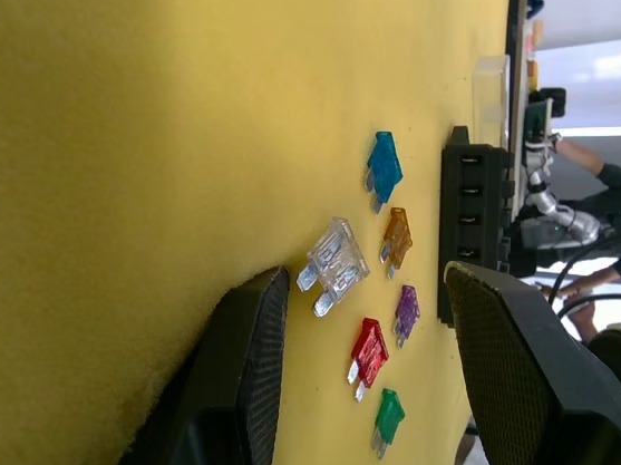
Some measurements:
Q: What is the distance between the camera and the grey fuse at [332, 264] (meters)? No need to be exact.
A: Its depth is about 0.11 meters.
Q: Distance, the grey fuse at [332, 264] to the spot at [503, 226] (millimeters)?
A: Roughly 156 millimeters.
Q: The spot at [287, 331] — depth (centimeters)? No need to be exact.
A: It's 10 centimeters away.
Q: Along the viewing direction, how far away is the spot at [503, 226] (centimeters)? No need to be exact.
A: Maybe 23 centimeters.
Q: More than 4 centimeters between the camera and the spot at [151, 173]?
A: yes
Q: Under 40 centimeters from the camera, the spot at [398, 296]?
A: yes
